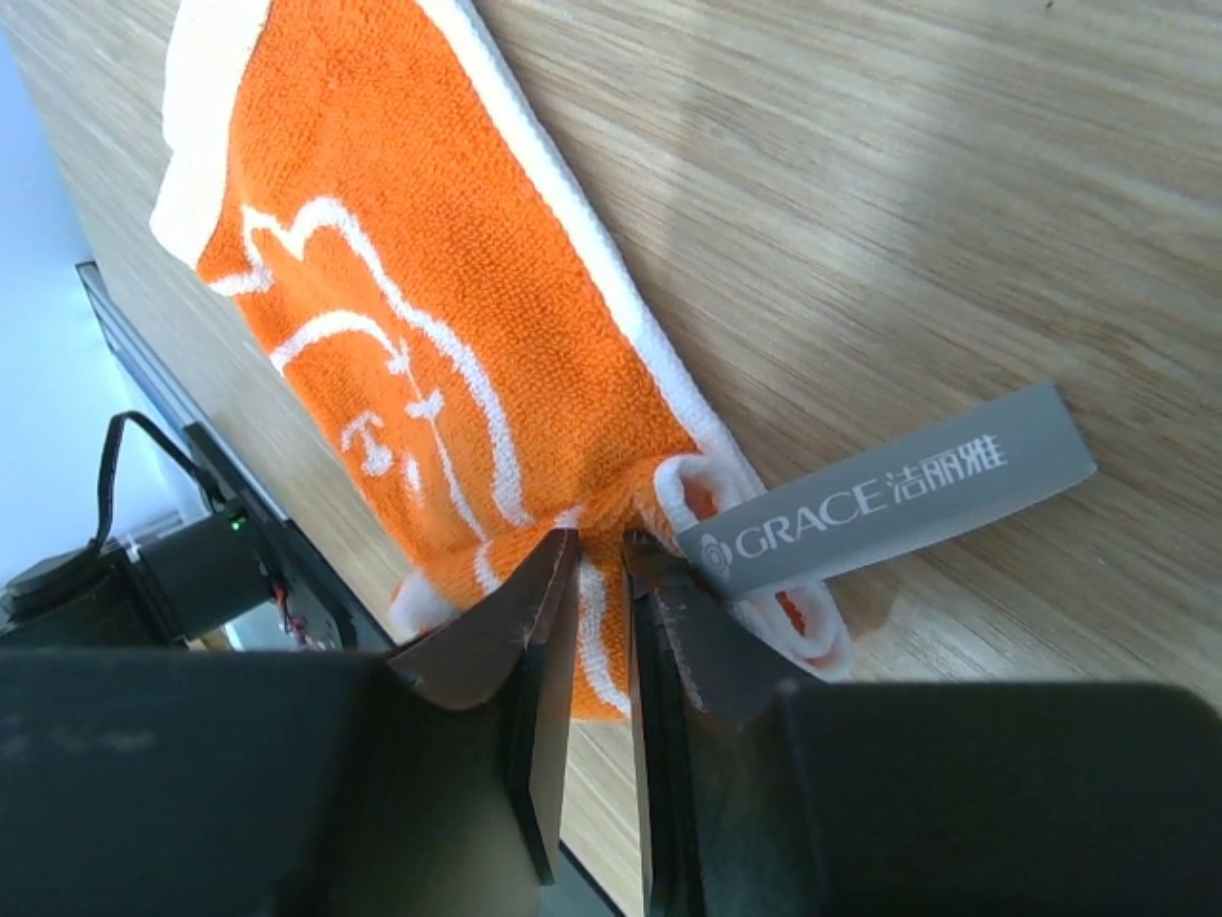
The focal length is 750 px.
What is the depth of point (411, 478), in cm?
20.6
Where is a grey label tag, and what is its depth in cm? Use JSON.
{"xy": [957, 476], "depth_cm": 9.7}
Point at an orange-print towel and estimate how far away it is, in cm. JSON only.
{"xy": [367, 186], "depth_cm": 15.9}
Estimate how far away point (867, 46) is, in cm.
8.8
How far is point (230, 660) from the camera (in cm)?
3.5
